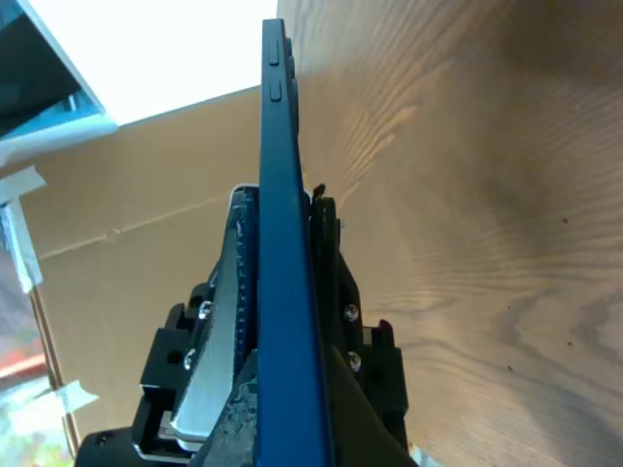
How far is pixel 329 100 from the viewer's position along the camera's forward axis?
0.620 metres

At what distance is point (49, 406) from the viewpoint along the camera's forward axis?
73.3 cm

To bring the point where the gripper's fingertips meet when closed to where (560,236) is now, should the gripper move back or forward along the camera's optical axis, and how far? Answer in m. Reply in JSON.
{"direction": "forward", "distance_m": 0.184}

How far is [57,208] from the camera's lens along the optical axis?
2.601 ft

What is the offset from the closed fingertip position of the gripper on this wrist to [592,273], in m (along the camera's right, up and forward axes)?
(0.175, 0.011, 0.168)

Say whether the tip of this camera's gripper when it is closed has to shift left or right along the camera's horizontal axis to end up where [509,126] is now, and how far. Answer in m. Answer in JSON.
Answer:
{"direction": "right", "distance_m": 0.138}

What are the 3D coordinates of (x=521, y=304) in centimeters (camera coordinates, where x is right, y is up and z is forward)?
(16.3, -5.5, 33.9)

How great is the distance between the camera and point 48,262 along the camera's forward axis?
0.774 m

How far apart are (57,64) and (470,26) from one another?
2.388 feet

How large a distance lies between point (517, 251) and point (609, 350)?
8.5cm

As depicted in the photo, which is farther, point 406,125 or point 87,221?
point 87,221

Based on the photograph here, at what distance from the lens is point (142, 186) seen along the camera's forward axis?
825mm

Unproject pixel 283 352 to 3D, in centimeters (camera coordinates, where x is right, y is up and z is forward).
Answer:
(-0.4, -1.8, 6.5)

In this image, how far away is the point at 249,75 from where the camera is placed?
0.867 meters

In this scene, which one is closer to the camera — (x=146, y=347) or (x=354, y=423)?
(x=354, y=423)

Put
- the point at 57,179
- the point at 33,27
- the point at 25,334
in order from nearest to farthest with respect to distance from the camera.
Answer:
1. the point at 33,27
2. the point at 25,334
3. the point at 57,179

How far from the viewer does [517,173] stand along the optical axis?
0.974ft

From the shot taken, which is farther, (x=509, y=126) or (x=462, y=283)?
(x=462, y=283)

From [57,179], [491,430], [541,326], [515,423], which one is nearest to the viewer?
[541,326]

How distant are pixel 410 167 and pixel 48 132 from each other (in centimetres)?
75.1

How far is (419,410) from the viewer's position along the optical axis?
26.38 inches

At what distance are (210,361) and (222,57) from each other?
2.534 ft

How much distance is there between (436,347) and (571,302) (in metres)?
0.257

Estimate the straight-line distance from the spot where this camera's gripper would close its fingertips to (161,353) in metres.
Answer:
0.093

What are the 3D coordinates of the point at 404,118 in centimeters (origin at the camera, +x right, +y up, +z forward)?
(9.1, 11.3, 42.1)

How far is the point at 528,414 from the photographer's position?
1.239ft

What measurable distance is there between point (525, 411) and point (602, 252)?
7.81 inches
